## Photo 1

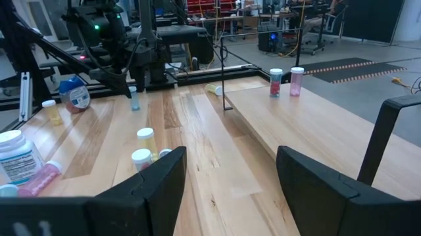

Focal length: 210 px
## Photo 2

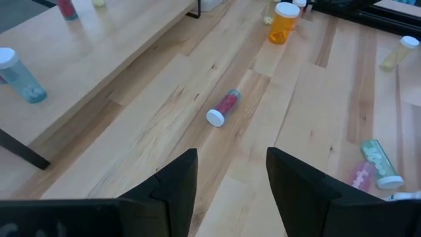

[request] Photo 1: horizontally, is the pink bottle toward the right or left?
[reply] left
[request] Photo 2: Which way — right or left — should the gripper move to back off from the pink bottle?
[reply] left
